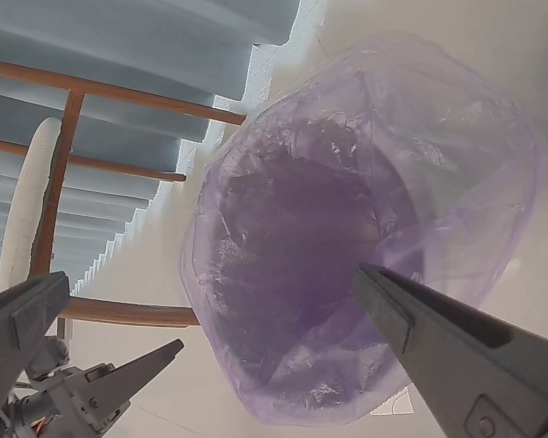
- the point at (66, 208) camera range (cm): 104.0
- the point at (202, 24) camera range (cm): 54.4
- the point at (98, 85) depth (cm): 47.3
